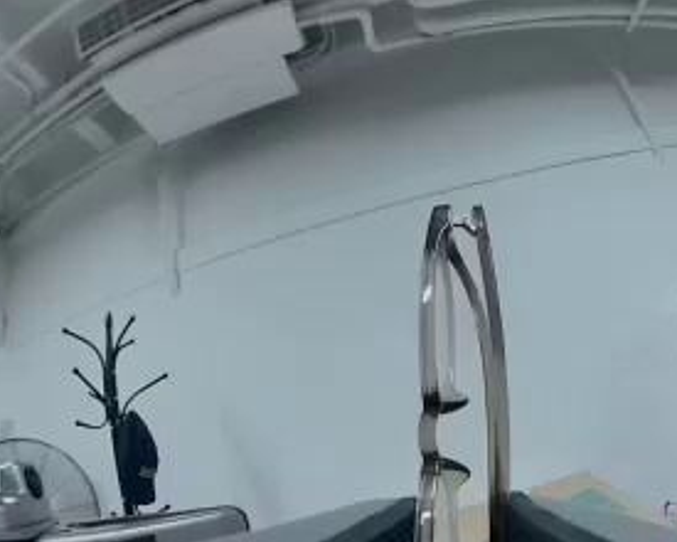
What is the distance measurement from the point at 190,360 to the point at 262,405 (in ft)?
1.901

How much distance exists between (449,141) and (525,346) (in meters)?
1.345

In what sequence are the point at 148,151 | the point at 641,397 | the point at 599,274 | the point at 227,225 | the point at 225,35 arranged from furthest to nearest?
1. the point at 148,151
2. the point at 227,225
3. the point at 225,35
4. the point at 599,274
5. the point at 641,397

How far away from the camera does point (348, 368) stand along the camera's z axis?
1.917 metres

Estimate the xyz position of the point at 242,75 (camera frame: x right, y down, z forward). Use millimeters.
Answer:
(-634, -1198, 2290)

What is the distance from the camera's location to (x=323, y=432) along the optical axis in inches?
72.63

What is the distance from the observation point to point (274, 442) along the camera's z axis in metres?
1.922

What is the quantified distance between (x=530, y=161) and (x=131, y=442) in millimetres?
2408

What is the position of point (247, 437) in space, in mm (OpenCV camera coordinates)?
(-530, 885, 1987)

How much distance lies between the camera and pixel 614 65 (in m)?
2.043

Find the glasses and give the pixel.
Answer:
(461, 392)

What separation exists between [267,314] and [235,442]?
2.409 feet

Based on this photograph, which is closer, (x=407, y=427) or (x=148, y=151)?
(x=407, y=427)

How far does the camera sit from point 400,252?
204.7 cm

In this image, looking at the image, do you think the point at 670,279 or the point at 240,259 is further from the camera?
the point at 240,259

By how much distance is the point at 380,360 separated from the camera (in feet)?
6.134

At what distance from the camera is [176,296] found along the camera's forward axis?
249.8cm

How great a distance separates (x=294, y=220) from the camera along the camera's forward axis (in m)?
2.372
